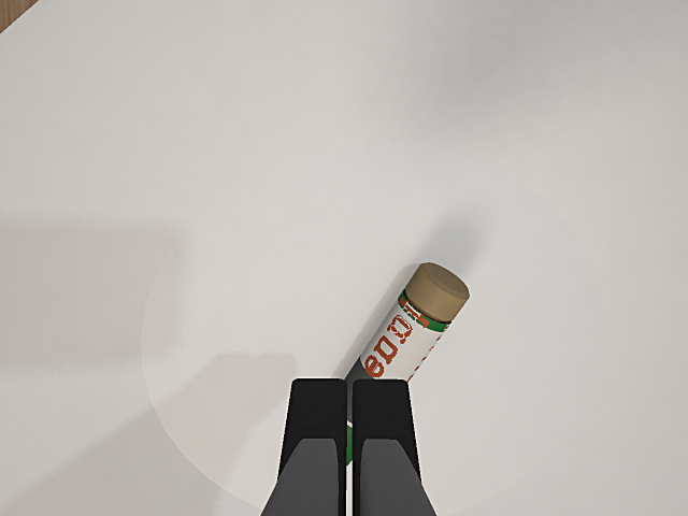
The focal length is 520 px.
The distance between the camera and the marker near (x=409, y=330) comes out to 12.3cm.
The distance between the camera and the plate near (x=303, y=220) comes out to 12.4cm.
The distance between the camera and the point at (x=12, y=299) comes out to 11.9cm.
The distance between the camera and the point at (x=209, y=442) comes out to 15.2cm.
